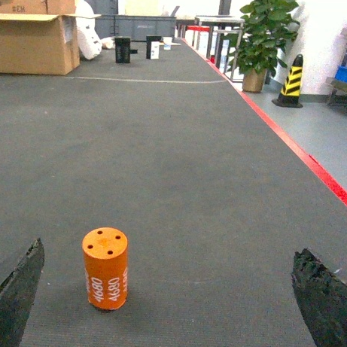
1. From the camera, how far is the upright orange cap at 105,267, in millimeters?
289 mm
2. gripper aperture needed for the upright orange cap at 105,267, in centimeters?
4 cm
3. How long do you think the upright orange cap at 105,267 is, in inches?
3 in
